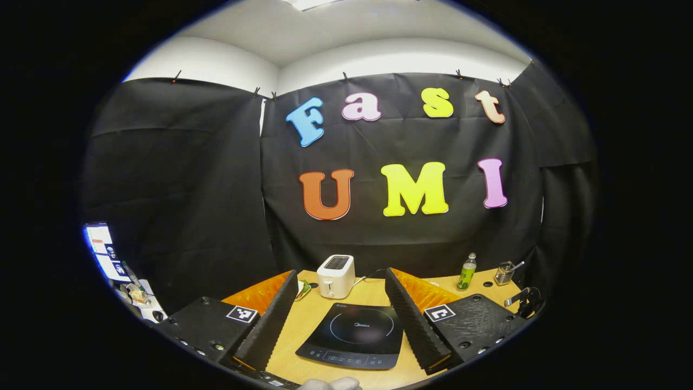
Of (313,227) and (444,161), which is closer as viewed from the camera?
(444,161)

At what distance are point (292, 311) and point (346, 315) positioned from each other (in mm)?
221

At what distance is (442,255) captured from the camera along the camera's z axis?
781 millimetres

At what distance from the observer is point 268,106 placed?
0.989m

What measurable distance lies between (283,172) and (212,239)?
599mm

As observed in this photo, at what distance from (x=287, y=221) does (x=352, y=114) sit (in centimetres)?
79.9

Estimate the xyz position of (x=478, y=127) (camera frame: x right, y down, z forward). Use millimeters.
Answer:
(735, -438, 668)

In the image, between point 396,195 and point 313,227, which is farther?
point 313,227

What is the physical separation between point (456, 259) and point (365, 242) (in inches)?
21.06

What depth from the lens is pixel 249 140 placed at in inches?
35.99

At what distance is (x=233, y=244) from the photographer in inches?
30.02

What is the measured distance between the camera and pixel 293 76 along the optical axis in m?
1.162

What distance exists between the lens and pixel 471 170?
0.720 m

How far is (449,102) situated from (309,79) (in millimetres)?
1073

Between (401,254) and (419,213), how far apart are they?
26.9 centimetres

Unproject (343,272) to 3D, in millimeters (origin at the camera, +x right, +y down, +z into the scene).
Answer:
(-5, 327, 615)

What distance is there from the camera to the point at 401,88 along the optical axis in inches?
30.04

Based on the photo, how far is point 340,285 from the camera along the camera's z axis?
1.956 ft

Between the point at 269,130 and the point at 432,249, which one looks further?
the point at 269,130

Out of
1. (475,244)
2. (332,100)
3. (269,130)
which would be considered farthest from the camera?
(269,130)

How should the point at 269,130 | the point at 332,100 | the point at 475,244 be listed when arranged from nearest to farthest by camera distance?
the point at 475,244 → the point at 332,100 → the point at 269,130

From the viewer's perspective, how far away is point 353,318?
432 millimetres

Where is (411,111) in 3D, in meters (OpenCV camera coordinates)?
(0.356, -0.522, 0.769)
